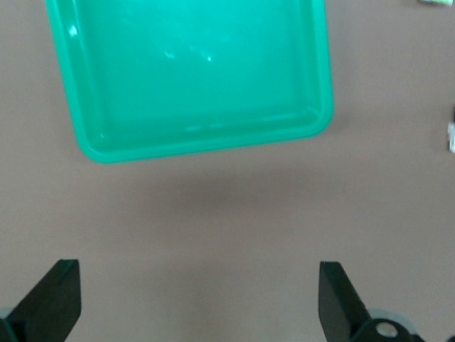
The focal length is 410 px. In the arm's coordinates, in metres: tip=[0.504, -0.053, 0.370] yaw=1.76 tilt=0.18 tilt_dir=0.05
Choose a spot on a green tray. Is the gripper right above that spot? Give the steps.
Green tray: at (192, 41)
Going straight down, the gripper lands at: (225, 87)
Gap right in the picture: about -0.042 m
Gap up in the picture: about 0.061 m
Picture right, in the arm's axes = (cos(yaw), sin(yaw)) = (cos(1.76), sin(1.76)) = (-0.188, 0.982)
Picture up, in the arm's axes = (-sin(yaw), cos(yaw)) = (-0.982, -0.188)
Move = gap right * picture right + gap up * picture up = -0.042 * (-0.188, 0.982) + 0.061 * (-0.982, -0.188) = (-0.052, -0.053) m
Goal = tip + move = (0.504, -0.053) + (-0.052, -0.053) = (0.452, -0.106) m
Distance to move = sqrt((-0.052)^2 + (-0.053)^2) = 0.074 m
Lined up (within 0.02 m)? 0.074 >= 0.02, so no
